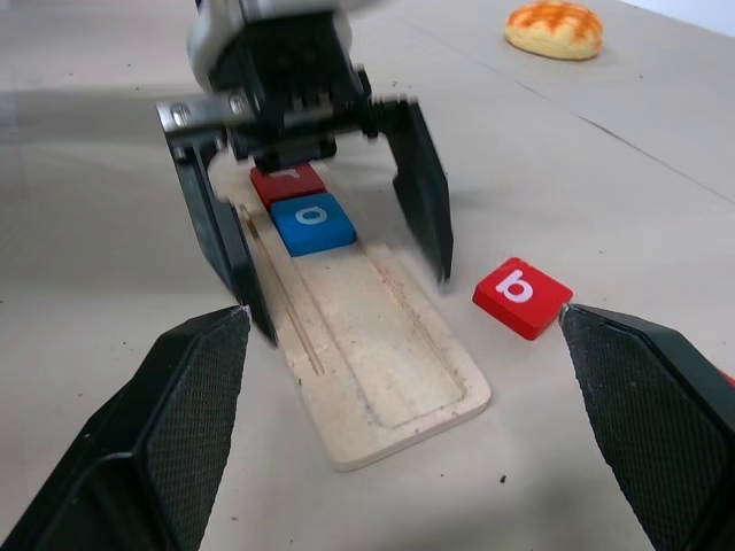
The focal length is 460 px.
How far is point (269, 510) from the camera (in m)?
0.125
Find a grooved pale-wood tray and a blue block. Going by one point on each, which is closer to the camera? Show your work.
Grooved pale-wood tray: at (384, 373), depth ≈ 15.9 cm
Blue block: at (312, 223), depth ≈ 20.3 cm
Compare the depths: 15.9 < 20.3
Answer: grooved pale-wood tray
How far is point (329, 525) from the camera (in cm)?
12.4
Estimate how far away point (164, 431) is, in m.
0.062
